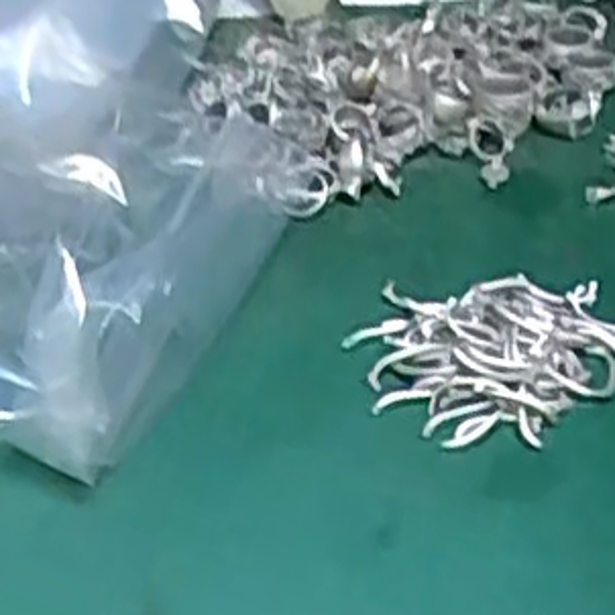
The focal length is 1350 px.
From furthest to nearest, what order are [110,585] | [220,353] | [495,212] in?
[495,212], [220,353], [110,585]

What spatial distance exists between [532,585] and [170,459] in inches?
5.07

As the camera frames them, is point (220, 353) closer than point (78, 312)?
No

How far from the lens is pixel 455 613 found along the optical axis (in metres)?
0.394

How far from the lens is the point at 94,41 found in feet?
2.170

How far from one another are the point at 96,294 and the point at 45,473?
0.065 meters

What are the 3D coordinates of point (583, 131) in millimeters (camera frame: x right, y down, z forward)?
(122, -78, 605)

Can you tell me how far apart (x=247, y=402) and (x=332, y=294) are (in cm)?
7.8

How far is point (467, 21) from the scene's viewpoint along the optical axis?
69.3 cm

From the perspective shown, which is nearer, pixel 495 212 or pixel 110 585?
pixel 110 585

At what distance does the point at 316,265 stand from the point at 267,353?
0.211ft

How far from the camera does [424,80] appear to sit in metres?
0.634

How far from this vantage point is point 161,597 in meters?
0.407

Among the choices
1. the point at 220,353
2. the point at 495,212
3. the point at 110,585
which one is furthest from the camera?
the point at 495,212

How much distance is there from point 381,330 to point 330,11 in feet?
0.895

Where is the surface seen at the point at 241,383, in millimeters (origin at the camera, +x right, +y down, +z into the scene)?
(-24, 28, 485)

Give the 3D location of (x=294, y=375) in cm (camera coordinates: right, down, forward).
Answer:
(-0.5, 2.5, 49.0)

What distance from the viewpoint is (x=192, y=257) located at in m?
0.524

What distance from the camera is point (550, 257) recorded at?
1.810ft

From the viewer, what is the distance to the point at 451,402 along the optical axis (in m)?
0.467

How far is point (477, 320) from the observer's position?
19.33 inches

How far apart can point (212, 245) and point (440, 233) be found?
0.326 feet

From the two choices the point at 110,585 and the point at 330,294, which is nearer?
the point at 110,585
